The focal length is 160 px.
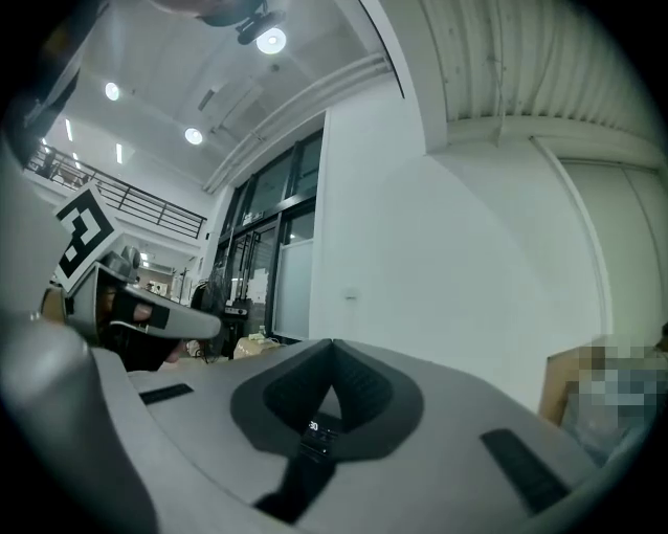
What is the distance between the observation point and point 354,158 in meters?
1.49

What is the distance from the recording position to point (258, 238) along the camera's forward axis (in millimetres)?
2747

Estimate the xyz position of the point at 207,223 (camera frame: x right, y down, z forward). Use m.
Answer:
(-4.201, -1.422, 4.302)

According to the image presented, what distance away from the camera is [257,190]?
3.61 metres

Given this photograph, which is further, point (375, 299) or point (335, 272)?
point (335, 272)

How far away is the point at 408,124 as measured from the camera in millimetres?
1218

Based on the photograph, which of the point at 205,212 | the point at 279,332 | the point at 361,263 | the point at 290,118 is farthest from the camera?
the point at 205,212

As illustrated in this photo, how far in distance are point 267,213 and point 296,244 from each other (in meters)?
1.03

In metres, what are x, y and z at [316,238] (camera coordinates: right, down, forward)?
(-0.165, -0.275, 1.479)

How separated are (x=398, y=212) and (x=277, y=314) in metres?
1.89

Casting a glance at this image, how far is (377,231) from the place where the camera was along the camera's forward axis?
46.18 inches

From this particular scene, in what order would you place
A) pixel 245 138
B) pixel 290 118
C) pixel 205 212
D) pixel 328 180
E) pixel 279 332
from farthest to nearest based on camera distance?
pixel 205 212 > pixel 245 138 > pixel 290 118 > pixel 279 332 > pixel 328 180

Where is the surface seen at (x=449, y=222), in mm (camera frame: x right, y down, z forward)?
(780, -296, 899)

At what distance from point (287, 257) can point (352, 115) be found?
2316 mm

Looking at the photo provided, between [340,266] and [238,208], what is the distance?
13.656 ft

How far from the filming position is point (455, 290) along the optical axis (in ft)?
2.64

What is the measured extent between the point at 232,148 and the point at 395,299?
18.453 feet

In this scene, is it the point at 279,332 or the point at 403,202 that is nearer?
the point at 403,202

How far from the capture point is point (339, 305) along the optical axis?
3.961 ft

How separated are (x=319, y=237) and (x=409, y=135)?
1376mm

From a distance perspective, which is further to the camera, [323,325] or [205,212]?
[205,212]

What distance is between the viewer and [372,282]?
1.11 metres

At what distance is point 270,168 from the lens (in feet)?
11.61
